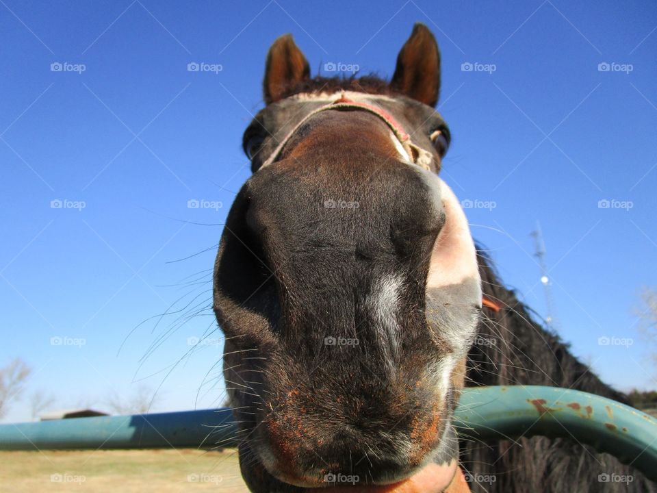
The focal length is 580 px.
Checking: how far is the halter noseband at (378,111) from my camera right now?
58.9 cm from the camera.
